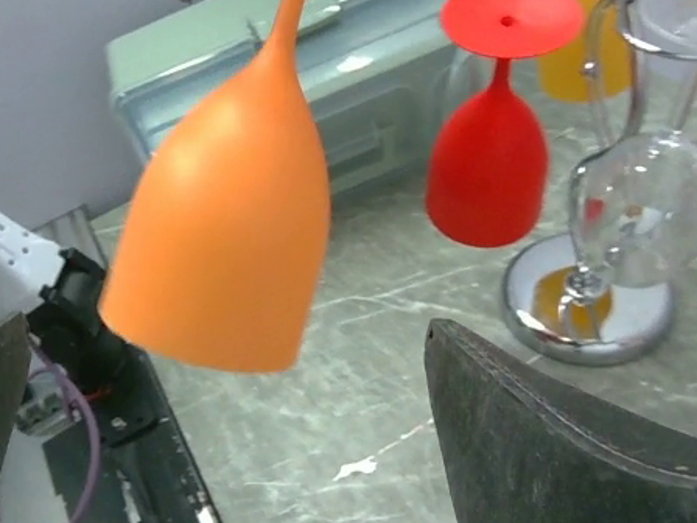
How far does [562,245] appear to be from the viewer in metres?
0.710

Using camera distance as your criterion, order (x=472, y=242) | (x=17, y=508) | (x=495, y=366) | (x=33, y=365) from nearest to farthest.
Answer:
(x=495, y=366)
(x=472, y=242)
(x=17, y=508)
(x=33, y=365)

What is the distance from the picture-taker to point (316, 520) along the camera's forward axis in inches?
22.05

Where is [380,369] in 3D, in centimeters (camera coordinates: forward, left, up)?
(65.1, -2.8, -10.2)

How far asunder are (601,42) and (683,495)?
506mm

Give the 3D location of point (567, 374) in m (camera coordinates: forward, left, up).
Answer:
(0.620, -0.186, -0.097)

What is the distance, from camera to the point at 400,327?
2.229 ft

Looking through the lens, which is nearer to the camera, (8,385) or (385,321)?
(8,385)

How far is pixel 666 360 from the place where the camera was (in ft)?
2.012

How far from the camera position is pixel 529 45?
37.6 cm

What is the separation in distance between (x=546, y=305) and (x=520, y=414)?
0.578m

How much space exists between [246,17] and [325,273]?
287mm

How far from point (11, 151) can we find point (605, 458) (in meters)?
0.870

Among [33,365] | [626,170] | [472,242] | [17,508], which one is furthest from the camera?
[33,365]

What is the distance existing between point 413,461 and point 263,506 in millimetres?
132

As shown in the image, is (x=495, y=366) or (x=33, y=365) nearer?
(x=495, y=366)

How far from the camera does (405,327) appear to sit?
67.9cm

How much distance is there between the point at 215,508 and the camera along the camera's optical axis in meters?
0.582

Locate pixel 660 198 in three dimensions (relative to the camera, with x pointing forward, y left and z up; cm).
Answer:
(41.9, -17.8, 3.7)

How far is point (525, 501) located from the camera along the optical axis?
101 mm

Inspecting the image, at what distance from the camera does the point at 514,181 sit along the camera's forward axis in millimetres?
461

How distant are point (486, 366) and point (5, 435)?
96 millimetres

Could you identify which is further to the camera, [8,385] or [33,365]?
[33,365]
